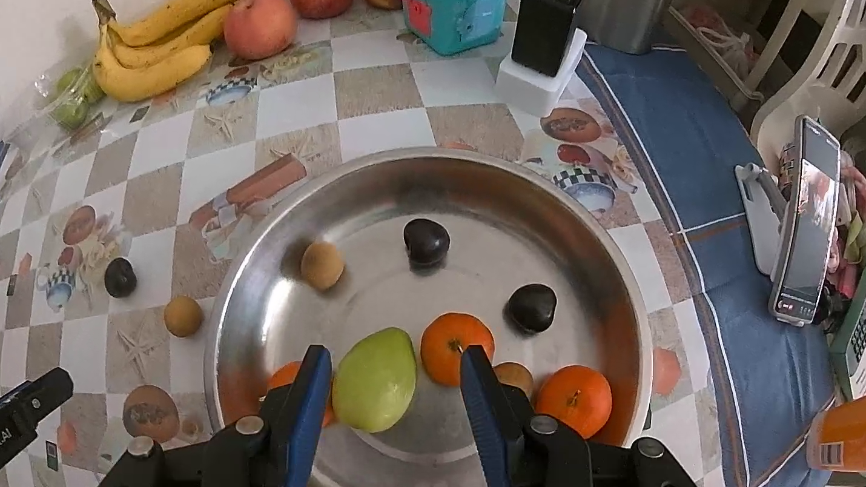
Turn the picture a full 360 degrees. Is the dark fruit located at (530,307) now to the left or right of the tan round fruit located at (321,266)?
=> right
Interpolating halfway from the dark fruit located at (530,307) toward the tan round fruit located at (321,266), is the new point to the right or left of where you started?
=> left
